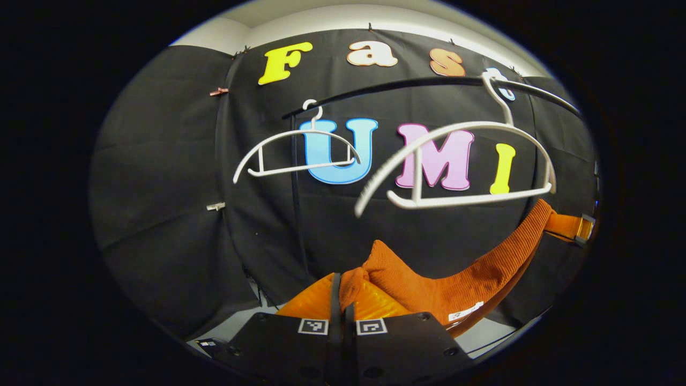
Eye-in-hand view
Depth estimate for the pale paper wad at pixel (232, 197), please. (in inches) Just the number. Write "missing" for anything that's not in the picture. missing
The spot at pixel (250, 294) and the spot at pixel (442, 149): distance in inches? Just the number. 63.4
How far is the spot at pixel (237, 105) from me, looking through this camera in inches? Just the number. 26.6
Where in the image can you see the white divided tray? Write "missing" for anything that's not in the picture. missing
